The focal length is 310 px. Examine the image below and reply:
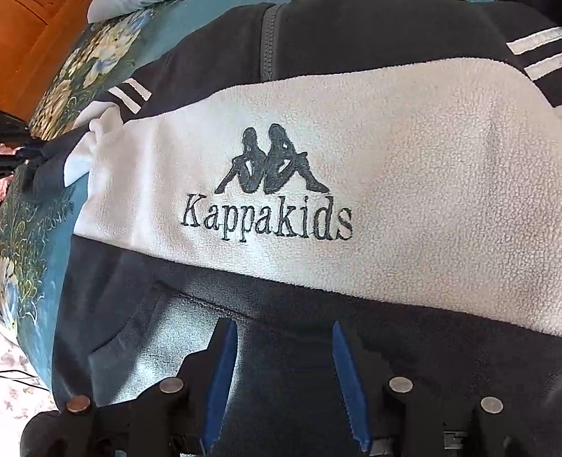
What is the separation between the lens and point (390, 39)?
0.15 m

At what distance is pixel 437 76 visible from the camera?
13.2 cm

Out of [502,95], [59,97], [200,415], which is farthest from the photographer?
[59,97]

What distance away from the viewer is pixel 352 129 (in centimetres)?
15.6

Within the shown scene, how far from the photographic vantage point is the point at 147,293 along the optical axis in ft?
0.70

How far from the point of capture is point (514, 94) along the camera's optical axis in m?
0.11

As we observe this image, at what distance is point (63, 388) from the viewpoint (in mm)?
204

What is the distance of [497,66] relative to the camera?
115 mm

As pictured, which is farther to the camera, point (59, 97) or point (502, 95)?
point (59, 97)

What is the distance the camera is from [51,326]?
0.29 metres

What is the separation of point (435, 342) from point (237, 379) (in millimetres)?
111

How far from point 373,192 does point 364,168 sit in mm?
13

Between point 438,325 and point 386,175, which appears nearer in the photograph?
point 438,325

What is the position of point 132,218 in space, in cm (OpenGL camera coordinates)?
(-12.3, 0.9, -23.8)

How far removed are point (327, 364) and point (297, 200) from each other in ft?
0.29

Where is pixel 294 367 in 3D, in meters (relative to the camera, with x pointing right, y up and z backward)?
(0.007, -0.073, -0.153)

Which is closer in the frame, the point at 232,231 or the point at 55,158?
the point at 232,231

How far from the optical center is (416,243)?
0.432ft

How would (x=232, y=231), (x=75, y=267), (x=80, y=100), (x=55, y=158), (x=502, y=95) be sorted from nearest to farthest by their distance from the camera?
1. (x=502, y=95)
2. (x=232, y=231)
3. (x=75, y=267)
4. (x=55, y=158)
5. (x=80, y=100)

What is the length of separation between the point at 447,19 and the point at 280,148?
13.3 cm

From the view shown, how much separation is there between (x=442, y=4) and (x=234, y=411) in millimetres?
280

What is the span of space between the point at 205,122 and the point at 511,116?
19.2 centimetres

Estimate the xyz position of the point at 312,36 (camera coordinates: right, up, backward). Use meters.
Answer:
(0.020, 0.124, -0.174)
